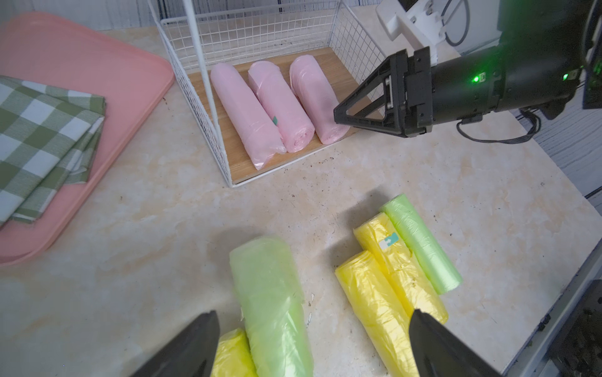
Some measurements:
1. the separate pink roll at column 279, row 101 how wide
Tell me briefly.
Around 4.4 centimetres, I'd say.
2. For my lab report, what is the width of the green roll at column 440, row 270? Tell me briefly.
Approximately 3.5 centimetres.
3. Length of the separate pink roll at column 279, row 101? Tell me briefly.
13.2 centimetres or so.
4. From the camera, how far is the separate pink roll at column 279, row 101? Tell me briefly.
Close to 28.6 centimetres.
